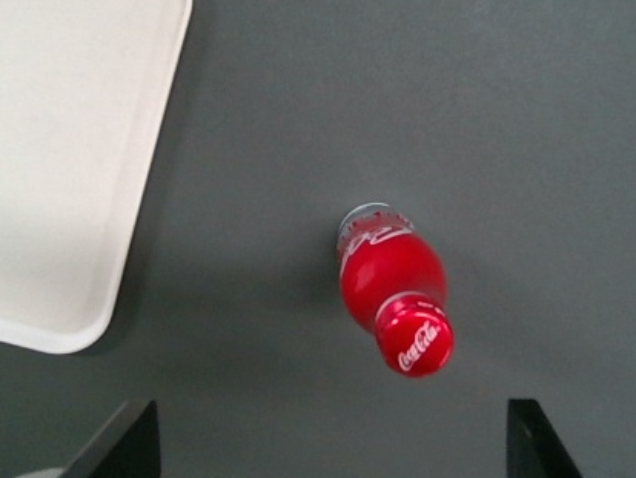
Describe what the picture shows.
A small red Coca-Cola bottle stands on a dark grey surface near a white tray, with dark gripper fingers visible at the bottom edge.
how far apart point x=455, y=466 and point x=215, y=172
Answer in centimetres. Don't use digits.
twenty-six centimetres
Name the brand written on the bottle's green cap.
The cap is red, and it says Coca-Cola.
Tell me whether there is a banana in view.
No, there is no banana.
